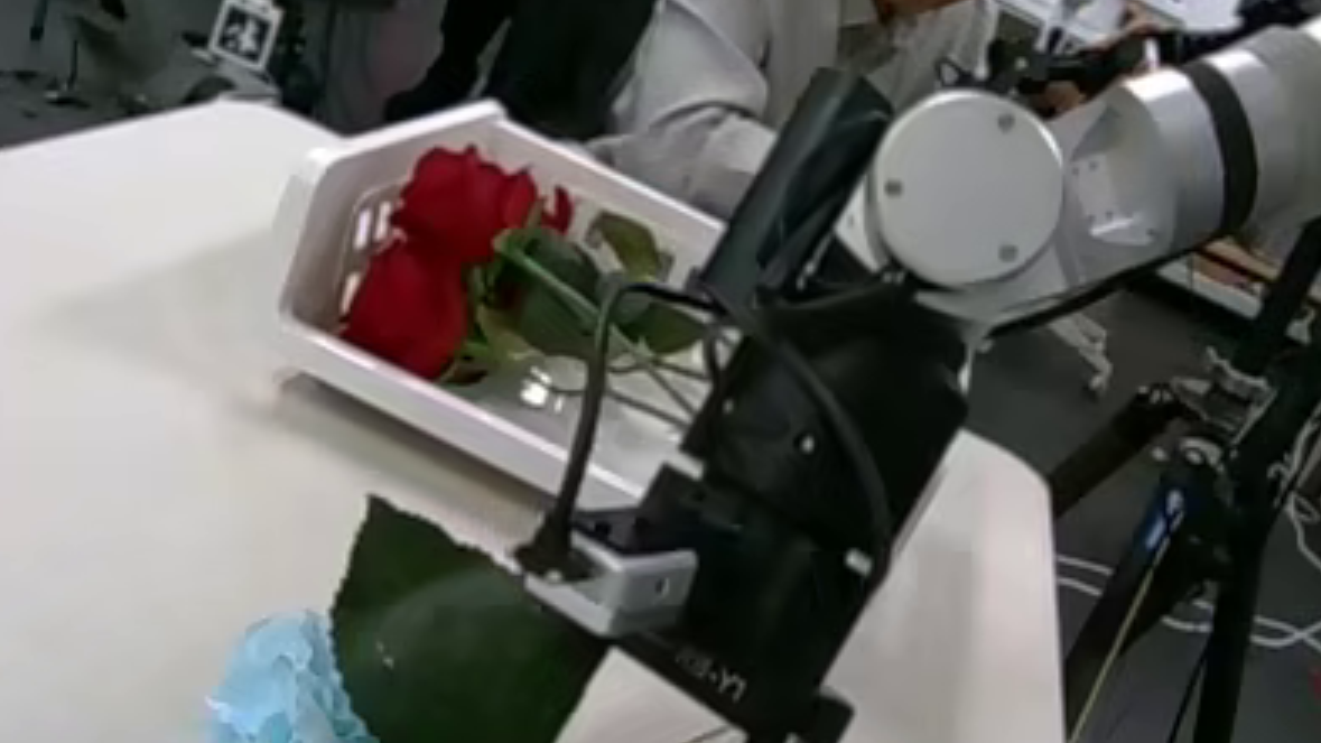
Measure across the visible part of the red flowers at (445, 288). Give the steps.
Actual span: about 12.1 cm
Edge pixels: (406, 368), (504, 173)
Span in pixels = sqrt((504 - 406)^2 + (368 - 173)^2) = 218 px
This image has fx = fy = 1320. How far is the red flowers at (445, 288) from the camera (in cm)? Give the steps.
Distance = focal length * actual span / span in pixels = 1320 * 12.1 / 218 = 73.3 cm
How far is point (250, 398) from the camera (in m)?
0.688
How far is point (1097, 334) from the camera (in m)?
4.410
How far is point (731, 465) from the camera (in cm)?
45.3
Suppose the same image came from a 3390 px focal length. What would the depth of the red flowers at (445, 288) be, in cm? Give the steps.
Distance = focal length * actual span / span in pixels = 3390 * 12.1 / 218 = 188.2 cm
